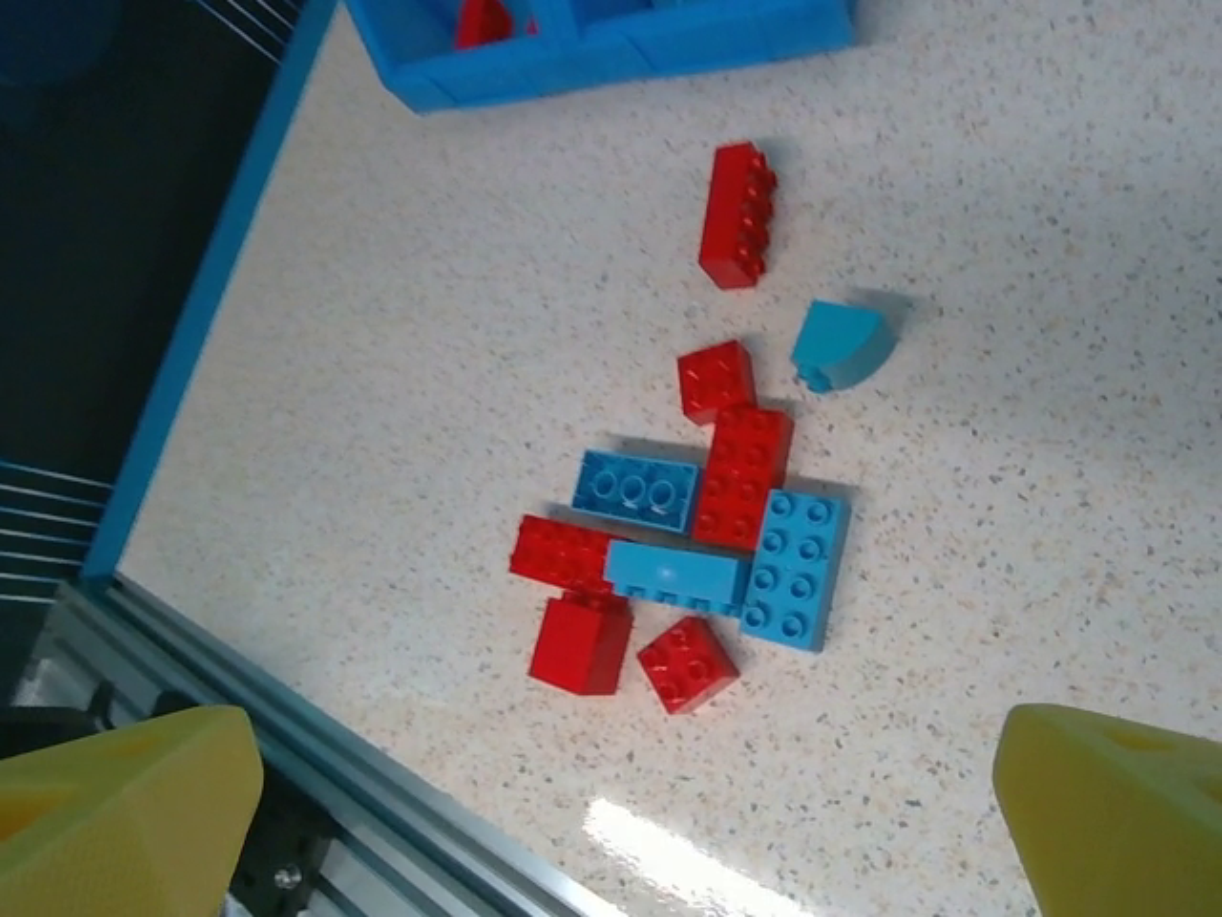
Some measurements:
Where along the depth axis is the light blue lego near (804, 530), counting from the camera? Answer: Approx. 31.4 centimeters.
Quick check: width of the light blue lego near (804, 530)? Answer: Approx. 3.4 centimeters.
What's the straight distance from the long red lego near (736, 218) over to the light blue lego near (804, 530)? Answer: Approx. 15.2 centimeters.
